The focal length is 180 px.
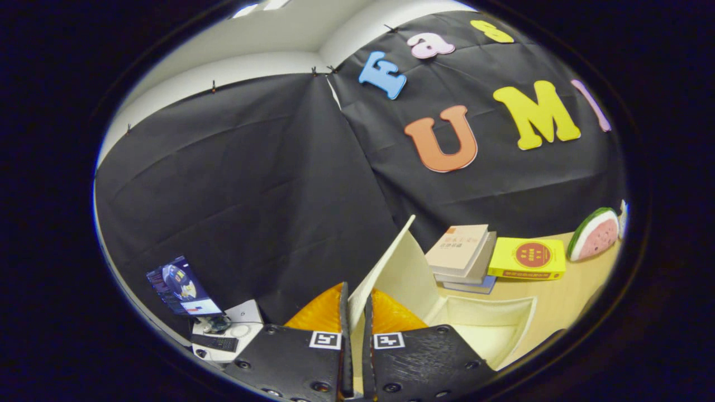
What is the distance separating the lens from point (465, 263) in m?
0.432

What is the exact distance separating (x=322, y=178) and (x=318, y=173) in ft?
0.113

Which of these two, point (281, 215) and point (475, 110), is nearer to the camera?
point (475, 110)

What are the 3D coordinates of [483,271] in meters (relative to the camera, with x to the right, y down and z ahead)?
(0.350, 0.224, 0.399)

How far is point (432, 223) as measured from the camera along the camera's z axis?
35.86 inches

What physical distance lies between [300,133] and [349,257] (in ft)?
2.556

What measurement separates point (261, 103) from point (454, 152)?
991 millimetres

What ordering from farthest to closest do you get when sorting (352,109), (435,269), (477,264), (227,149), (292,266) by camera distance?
(352,109), (292,266), (227,149), (435,269), (477,264)

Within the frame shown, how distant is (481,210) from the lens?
0.694m

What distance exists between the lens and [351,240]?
914 millimetres

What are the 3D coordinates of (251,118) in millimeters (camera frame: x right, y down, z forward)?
(-551, -486, 657)

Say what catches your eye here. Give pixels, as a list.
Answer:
- keyboard (215, 342)
- cream lid (391, 268)
- wooden bench (565, 302)
- watermelon slice (595, 234)
- box (491, 324)
- yellow book (528, 258)

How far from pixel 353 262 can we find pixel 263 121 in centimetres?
95.8

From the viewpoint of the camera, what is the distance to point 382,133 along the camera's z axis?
0.887 m

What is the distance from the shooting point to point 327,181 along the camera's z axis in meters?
0.869

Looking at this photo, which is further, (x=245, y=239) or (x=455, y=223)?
(x=455, y=223)

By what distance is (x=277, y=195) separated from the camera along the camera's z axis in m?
0.757

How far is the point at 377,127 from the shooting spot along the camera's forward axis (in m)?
0.886
